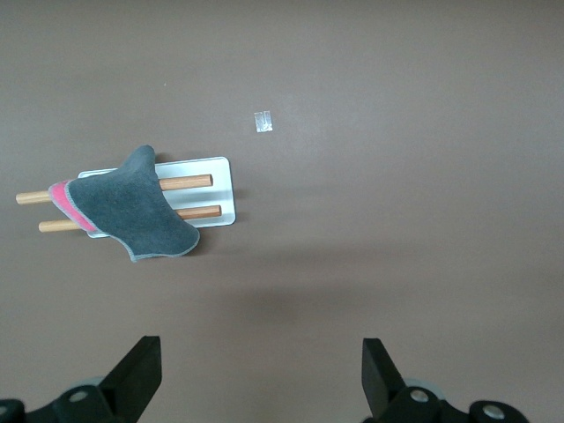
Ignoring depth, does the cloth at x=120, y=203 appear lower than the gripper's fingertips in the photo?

no

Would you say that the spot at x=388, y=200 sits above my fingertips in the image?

yes

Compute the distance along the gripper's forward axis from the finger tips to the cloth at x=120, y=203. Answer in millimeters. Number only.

253

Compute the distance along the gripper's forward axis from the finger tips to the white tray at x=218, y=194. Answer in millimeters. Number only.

381

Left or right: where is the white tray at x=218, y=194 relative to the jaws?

left

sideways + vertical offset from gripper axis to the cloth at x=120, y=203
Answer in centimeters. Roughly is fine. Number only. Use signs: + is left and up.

(+19, +6)

